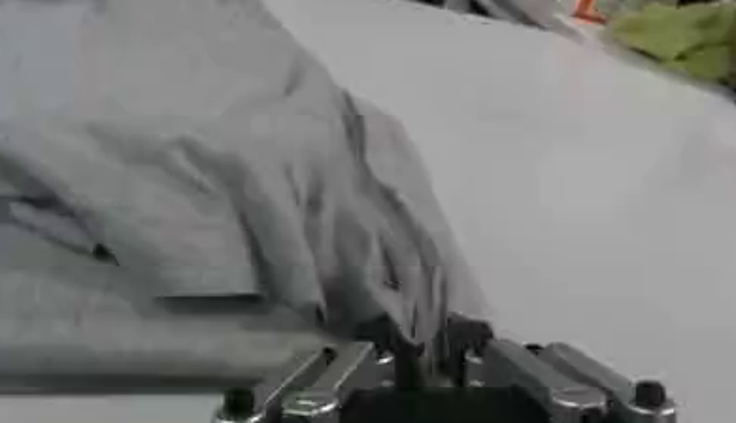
Need the closer of the spot at (550,214) and the spot at (29,323) to the camera.
Answer: spot at (29,323)
Work out whether the spot at (112,261) or the spot at (0,367) is the more distant one.
Answer: spot at (112,261)
How far is the spot at (223,10) from me, looking through this camera? Give it in centimeters.
Answer: 49.1
How far off is the spot at (6,314) from whoever took this picture? Give it in centimeters.
Answer: 20.1
